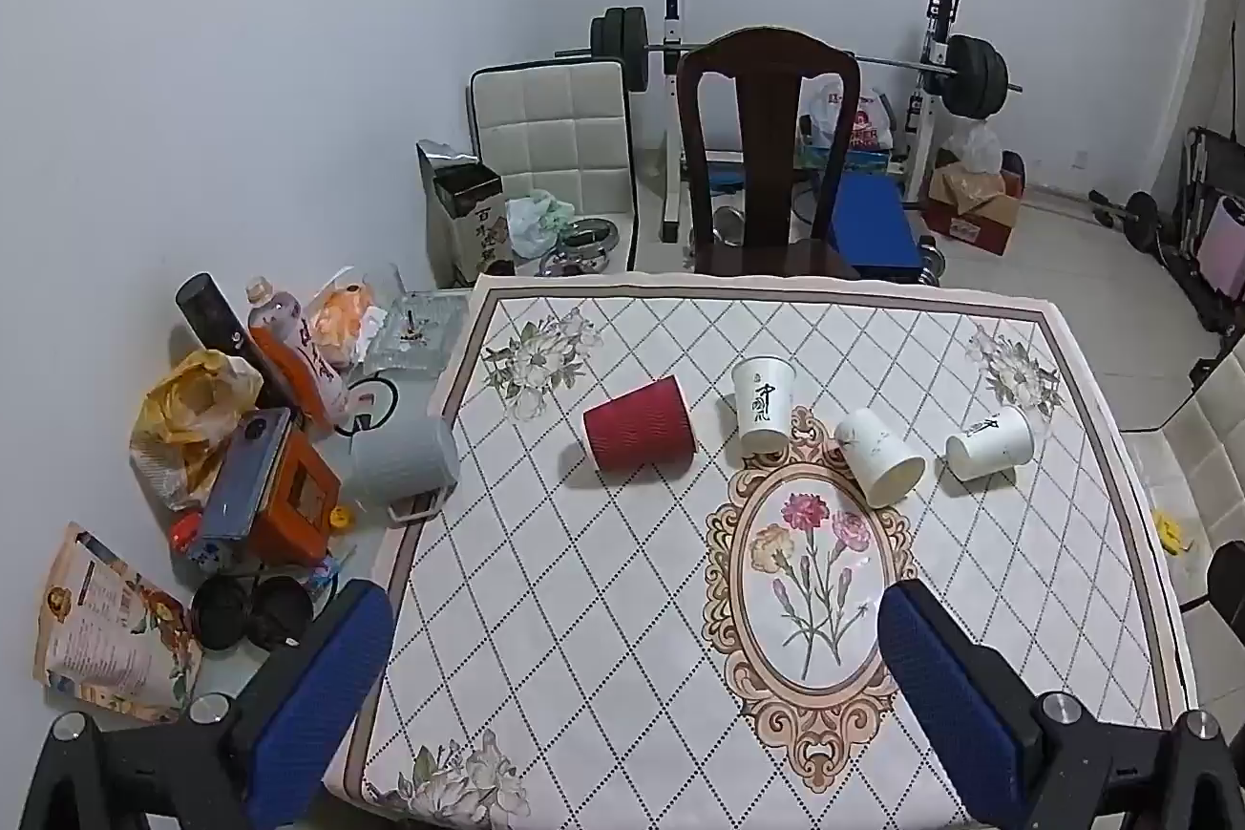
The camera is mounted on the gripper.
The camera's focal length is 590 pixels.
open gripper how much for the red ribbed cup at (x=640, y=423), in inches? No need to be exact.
roughly 3 in
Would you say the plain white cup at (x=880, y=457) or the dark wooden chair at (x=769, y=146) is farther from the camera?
The dark wooden chair, it's more distant.
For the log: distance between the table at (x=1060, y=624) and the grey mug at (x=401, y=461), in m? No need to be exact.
roughly 0.71 m
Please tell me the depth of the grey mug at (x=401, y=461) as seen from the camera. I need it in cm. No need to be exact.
The depth is 57 cm.
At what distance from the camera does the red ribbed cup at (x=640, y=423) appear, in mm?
I'd estimate 580 mm.
